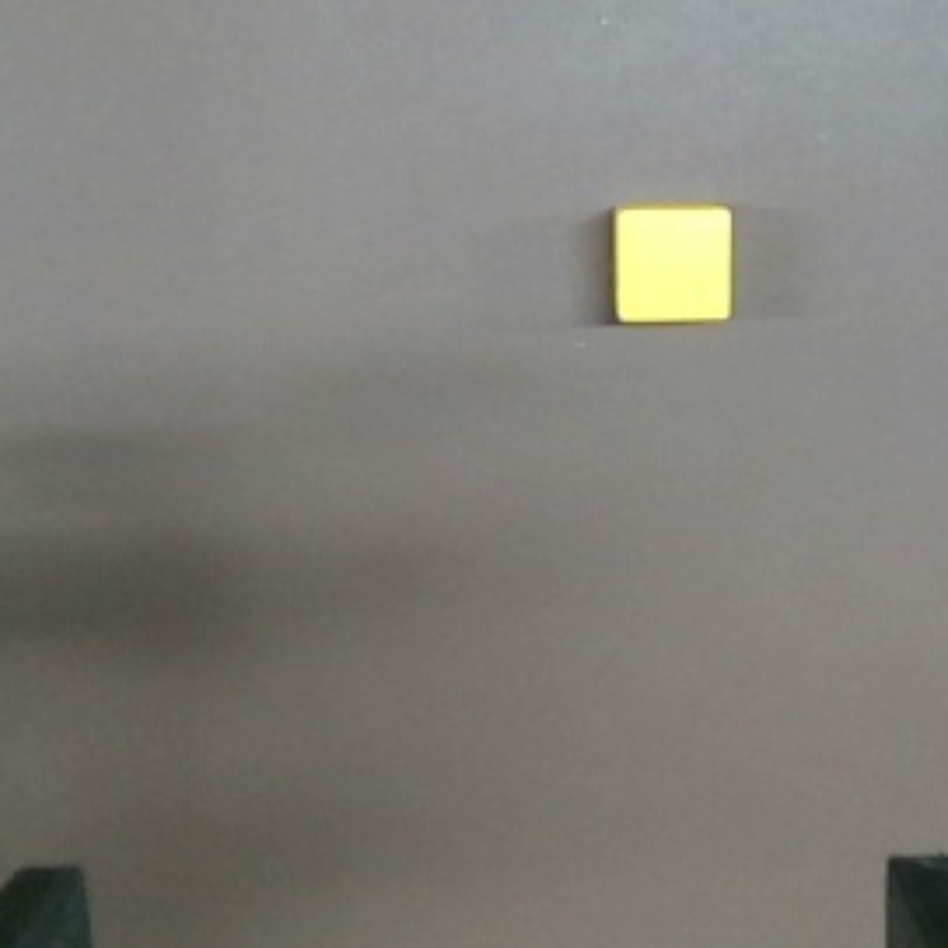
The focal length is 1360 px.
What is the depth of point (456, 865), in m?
0.711
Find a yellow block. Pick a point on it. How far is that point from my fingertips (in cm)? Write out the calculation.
Where the fingertips would meet: at (490, 883), depth: about 16.4 cm
Yellow block: at (676, 246), depth: about 63.0 cm
Forward = object depth - fingertip depth = 63.0 - 16.4 = 46.6 cm
Right of the fingertips: about 5.6 cm
Down from the fingertips: about -12.6 cm
Total distance = sqrt(forward^2 + right^2 + down^2) = sqrt(46.6^2 + 5.6^2 + (-12.6)^2) = 48.6 cm
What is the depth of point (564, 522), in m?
0.678
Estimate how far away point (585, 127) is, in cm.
64.4
